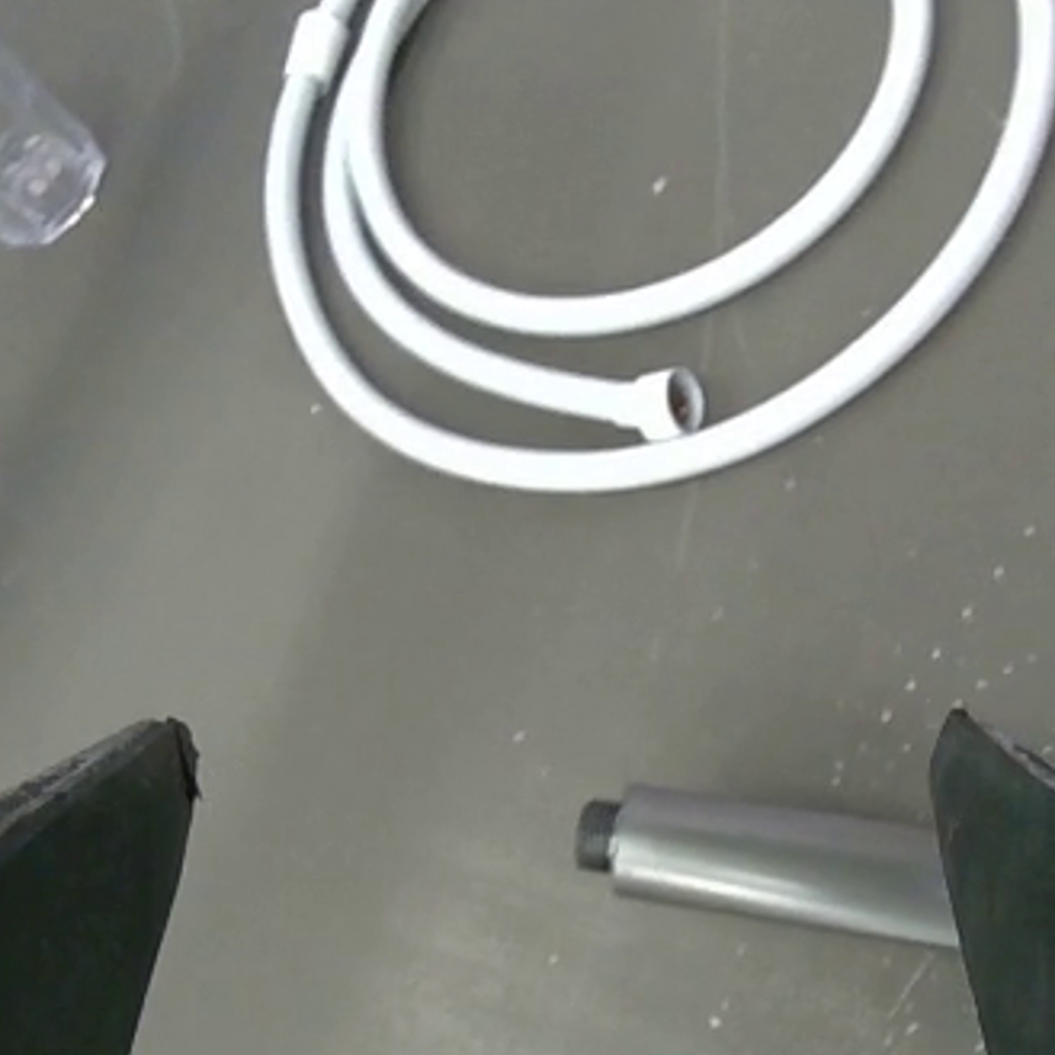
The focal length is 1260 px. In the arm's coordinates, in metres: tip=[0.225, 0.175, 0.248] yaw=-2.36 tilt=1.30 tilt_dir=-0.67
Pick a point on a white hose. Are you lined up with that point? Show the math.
White hose: pixel (646, 408)
Spot straight below the gripper: (887, 947)
Offset right in the image ≈ -0.064 m
Offset up in the image ≈ 0.178 m
Image right, in the arm's axes = (cos(yaw), sin(yaw)) = (cos(-2.36), sin(-2.36)) = (-0.710, -0.704)
Image up, in the arm's axes = (-sin(yaw), cos(yaw)) = (0.704, -0.710)
Move = offset right × image right + offset up × image up = -0.064 × (-0.710, -0.704) + 0.178 × (0.704, -0.710) = (0.171, -0.081) m
Goal = tip + move = (0.225, 0.175) + (0.171, -0.081) = (0.396, 0.094) m
Length of the move = √(0.171² + (-0.081)²) = 0.189 m
Lined up (within 0.02 m)? 0.189 ≥ 0.02, so no
